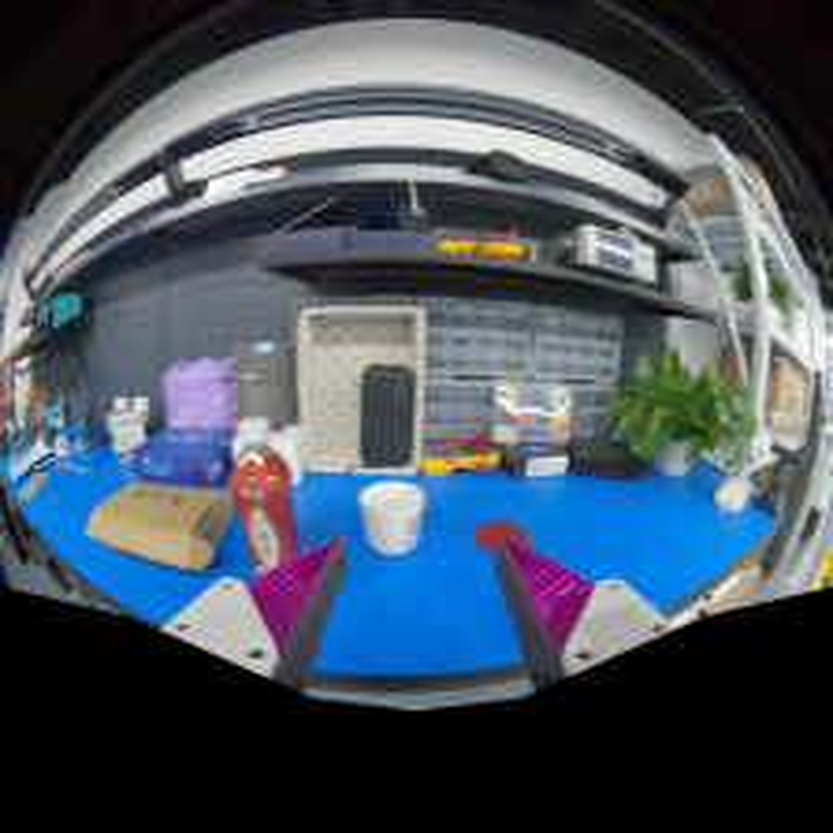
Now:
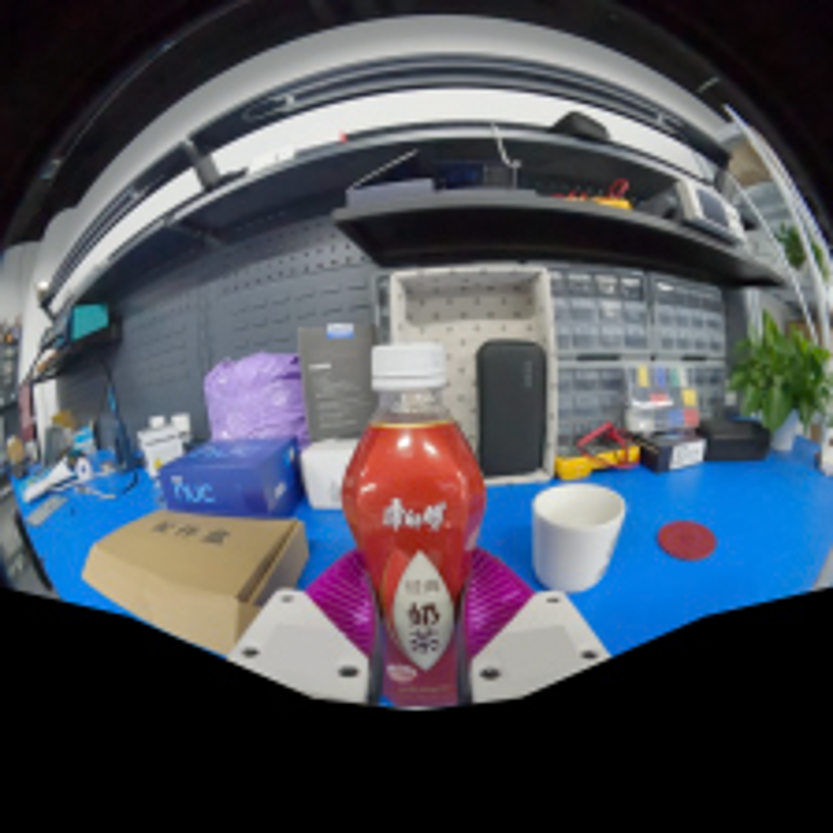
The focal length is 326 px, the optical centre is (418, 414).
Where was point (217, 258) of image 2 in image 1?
[177, 262]
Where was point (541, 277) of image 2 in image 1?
[417, 316]
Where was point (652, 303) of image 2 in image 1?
[535, 333]
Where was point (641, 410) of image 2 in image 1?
[506, 425]
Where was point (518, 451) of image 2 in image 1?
[390, 450]
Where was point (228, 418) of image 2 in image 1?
[181, 409]
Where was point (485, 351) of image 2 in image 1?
[368, 373]
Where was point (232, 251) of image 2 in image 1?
[190, 257]
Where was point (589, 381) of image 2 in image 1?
[463, 397]
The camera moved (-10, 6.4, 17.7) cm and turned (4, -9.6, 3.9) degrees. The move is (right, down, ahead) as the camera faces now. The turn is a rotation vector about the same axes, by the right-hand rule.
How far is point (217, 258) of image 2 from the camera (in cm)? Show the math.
Same point in image 1: (177, 262)
Lens distortion: too large to triangulate
Estimated depth ≈ 75.0 cm
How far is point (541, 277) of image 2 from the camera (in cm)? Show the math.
Same point in image 1: (417, 316)
Lens distortion: too large to triangulate
Estimated depth ≈ 45.8 cm
